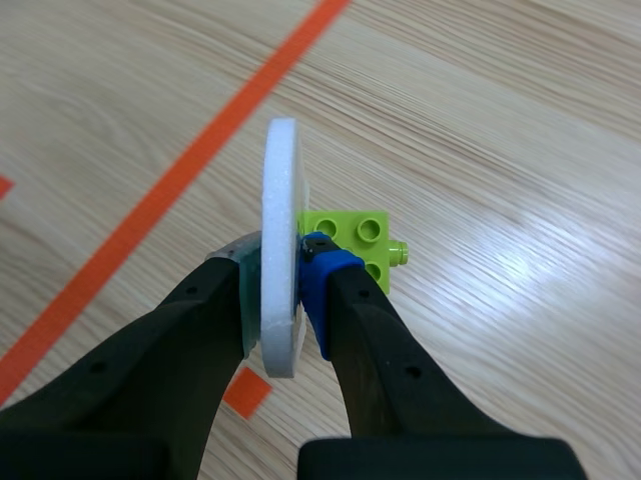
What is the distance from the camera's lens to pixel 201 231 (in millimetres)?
235

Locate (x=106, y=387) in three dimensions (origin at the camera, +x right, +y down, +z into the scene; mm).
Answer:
(-33, 23, 59)

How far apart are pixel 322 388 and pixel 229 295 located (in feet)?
0.398

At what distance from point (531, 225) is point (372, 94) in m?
0.130

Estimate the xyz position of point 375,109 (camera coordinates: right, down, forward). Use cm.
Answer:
(3.2, -8.4, 25.7)

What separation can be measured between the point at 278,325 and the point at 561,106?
24.9 centimetres

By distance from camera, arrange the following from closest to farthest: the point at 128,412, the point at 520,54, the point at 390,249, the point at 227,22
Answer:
the point at 128,412, the point at 390,249, the point at 520,54, the point at 227,22

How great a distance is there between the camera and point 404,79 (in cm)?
26.4

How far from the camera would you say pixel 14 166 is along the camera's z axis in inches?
10.27

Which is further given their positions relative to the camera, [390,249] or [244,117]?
[244,117]

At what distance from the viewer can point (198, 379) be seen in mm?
86

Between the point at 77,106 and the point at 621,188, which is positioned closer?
the point at 621,188

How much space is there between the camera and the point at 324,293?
103 mm

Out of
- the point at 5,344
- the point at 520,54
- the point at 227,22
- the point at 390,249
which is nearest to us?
the point at 390,249

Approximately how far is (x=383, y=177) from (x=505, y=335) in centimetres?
11.2

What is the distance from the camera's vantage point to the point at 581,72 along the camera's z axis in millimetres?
256

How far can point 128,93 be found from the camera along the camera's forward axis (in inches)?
10.86

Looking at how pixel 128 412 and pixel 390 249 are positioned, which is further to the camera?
pixel 390 249

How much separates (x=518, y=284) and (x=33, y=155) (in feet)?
1.044

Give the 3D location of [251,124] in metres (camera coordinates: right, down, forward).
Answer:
(-0.049, -0.075, 0.260)

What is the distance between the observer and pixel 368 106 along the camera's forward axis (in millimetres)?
258

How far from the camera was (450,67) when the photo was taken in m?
0.265

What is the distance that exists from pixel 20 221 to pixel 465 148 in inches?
11.18
